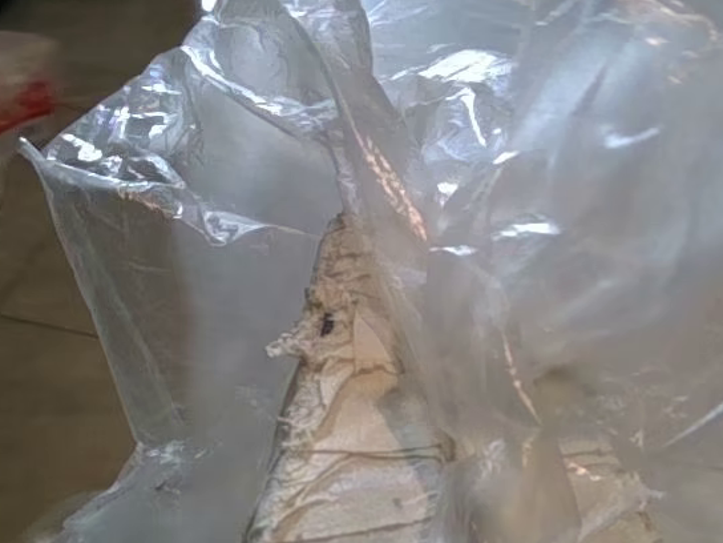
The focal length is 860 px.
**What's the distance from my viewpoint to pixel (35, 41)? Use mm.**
around 1236 millimetres

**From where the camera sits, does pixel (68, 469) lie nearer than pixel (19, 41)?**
yep

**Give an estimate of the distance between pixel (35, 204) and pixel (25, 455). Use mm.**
around 391 millimetres

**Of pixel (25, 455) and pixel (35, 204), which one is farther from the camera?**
pixel (35, 204)

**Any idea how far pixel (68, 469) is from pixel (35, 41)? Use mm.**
around 678 millimetres

